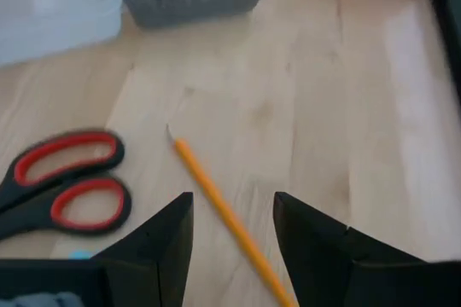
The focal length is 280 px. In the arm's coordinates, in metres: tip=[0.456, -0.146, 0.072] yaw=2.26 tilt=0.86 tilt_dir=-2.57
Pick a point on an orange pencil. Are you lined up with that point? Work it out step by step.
Orange pencil: pixel (232, 222)
Going straight down, the gripper lands at: (206, 239)
Error right in the picture ~ 0.017 m
Error up in the picture ~ 0.011 m
Picture right, in the arm's axes = (cos(yaw), sin(yaw)) = (cos(2.26), sin(2.26)) = (-0.636, 0.772)
Picture up, in the arm's axes = (-sin(yaw), cos(yaw)) = (-0.772, -0.636)
Move = error right * picture right + error up * picture up = 0.017 * (-0.636, 0.772) + 0.011 * (-0.772, -0.636) = (-0.019, 0.006) m
Target = tip + move = (0.456, -0.146) + (-0.019, 0.006) = (0.437, -0.140) m
Length of the move = sqrt((-0.019)**2 + 0.006**2) = 0.01992 m
Lined up (within 0.02 m)? 0.01992 < 0.02, so yes
